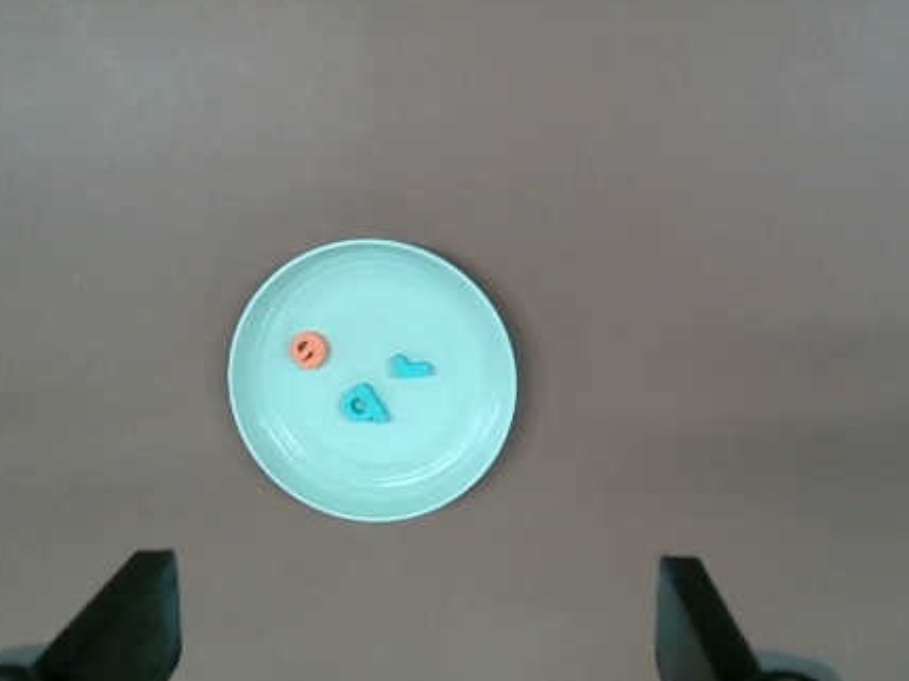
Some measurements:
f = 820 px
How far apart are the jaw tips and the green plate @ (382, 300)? 413 millimetres
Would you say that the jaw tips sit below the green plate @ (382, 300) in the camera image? yes
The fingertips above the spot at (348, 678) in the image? yes
